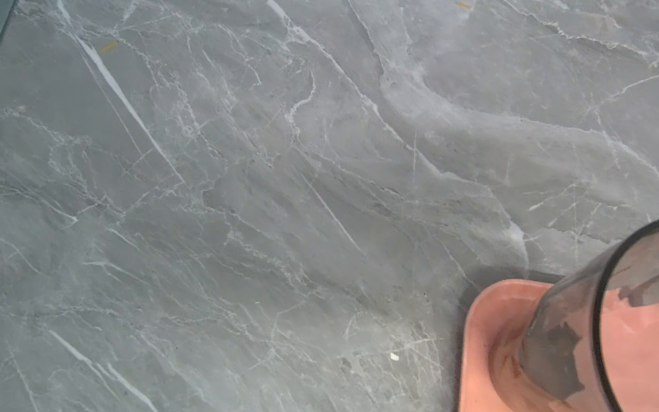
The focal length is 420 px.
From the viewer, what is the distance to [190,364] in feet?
0.843

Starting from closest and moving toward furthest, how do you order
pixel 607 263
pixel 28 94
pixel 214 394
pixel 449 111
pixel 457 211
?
pixel 607 263, pixel 214 394, pixel 457 211, pixel 449 111, pixel 28 94

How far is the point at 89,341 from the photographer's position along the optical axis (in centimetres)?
26.6

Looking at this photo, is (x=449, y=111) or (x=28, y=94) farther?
(x=28, y=94)

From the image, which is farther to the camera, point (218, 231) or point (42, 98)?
point (42, 98)

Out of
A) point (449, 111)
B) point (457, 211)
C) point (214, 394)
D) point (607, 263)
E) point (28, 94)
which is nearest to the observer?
point (607, 263)

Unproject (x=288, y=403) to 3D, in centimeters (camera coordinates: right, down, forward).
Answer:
(-2.4, 11.2, 24.5)

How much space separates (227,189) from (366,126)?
0.345 ft

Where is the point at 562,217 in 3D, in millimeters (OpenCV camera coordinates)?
(165, 8, 275)

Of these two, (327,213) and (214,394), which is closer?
(214,394)

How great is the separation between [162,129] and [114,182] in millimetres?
46

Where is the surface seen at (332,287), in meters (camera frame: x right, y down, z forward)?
(0.003, 0.051, 0.268)

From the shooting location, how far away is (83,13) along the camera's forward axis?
13.93 inches

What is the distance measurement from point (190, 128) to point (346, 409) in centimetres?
20.8

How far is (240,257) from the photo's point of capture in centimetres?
28.0

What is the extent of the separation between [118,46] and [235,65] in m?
0.084

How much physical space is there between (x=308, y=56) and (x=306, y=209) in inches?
4.50

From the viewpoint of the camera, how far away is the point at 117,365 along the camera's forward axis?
0.853 feet

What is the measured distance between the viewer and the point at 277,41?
0.339 meters

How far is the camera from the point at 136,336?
265 mm

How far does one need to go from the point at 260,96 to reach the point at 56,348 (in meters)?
0.199

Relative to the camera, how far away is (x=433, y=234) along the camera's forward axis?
27.7cm

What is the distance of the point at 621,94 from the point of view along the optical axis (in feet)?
1.010
